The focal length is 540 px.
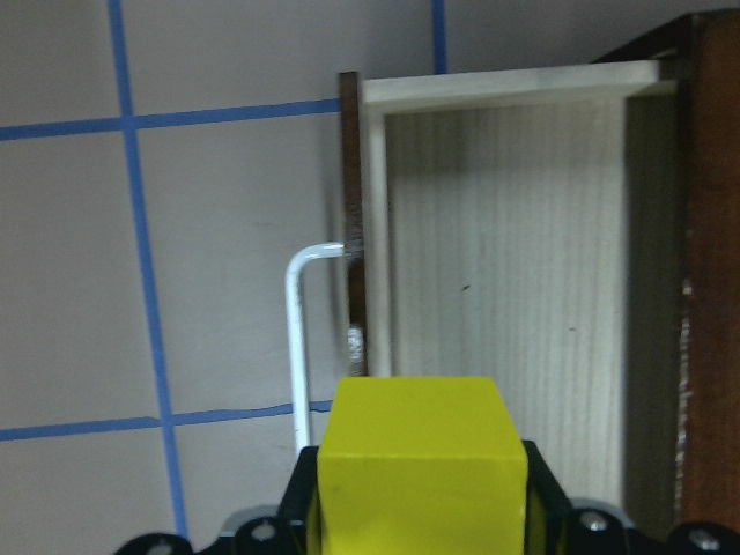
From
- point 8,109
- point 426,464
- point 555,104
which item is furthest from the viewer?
point 8,109

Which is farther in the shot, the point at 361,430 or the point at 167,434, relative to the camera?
the point at 167,434

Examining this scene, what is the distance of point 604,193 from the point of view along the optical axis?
30.9 centimetres

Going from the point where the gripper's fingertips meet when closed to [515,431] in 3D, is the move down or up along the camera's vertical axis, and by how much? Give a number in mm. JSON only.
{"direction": "up", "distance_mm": 18}

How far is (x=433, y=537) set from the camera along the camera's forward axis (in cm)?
13.2

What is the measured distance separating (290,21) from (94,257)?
24.0 centimetres

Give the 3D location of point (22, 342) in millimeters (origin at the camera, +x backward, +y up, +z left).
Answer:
(-435, -51, 285)

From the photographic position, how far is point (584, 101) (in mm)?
299

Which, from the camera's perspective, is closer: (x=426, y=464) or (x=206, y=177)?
(x=426, y=464)

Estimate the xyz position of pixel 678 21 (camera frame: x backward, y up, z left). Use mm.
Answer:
(-231, 112, -132)

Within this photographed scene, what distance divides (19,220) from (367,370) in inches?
13.14

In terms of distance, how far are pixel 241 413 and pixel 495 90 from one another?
32.9 centimetres

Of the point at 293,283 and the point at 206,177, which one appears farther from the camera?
the point at 206,177

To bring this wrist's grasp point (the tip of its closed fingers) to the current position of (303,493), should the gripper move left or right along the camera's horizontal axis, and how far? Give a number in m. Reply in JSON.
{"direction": "left", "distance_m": 0.029}

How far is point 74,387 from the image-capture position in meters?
0.443

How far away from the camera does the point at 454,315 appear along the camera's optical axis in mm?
321

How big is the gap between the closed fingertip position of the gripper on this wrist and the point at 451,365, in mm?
171

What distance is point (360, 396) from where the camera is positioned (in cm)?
15.6

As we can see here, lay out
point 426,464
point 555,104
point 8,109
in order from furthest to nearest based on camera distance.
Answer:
point 8,109
point 555,104
point 426,464

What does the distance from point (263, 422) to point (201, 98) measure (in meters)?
0.266

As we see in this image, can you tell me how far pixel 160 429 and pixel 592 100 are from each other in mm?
407

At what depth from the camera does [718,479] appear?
24.5 cm

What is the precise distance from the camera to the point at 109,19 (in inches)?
15.80

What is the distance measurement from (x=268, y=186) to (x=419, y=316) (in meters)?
0.179

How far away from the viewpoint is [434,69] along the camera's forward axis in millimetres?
416

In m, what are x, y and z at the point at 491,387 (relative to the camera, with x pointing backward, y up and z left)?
(-0.161, -0.032, -0.036)

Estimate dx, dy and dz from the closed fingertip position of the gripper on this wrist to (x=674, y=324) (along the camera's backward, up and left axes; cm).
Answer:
(-7.8, 3.8, -12.2)
